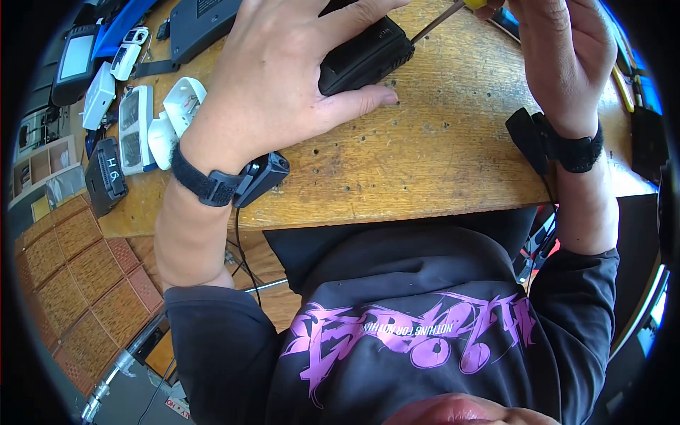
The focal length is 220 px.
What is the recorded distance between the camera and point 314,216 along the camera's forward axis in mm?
236

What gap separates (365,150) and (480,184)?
125 millimetres

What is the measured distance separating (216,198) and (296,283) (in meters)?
0.37

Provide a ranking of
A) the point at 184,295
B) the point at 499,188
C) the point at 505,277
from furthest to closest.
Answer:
the point at 505,277
the point at 184,295
the point at 499,188

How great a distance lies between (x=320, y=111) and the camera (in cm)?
14.1

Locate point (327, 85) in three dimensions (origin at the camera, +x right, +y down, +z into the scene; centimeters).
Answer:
(-1.0, -9.3, 13.5)

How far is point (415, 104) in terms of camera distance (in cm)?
17.4

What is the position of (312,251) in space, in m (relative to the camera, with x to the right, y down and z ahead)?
(-0.060, 0.073, 0.431)

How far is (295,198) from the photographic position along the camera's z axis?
0.23 metres

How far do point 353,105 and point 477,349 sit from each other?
0.897 ft

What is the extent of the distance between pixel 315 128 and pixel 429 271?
0.23 metres

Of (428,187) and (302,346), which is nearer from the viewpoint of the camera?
(428,187)

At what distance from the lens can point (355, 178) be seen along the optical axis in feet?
0.70

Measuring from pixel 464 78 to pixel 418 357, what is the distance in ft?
0.94

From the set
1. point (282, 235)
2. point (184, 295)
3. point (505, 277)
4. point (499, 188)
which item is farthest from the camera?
point (282, 235)

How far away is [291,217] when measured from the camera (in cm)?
24.1

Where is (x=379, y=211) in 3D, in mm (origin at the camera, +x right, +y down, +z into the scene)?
(38, -4, 222)

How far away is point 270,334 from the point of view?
27.5 cm

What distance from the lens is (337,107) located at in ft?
0.48

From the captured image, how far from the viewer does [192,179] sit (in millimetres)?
136

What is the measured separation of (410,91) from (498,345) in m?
0.28

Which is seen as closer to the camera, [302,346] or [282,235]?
[302,346]
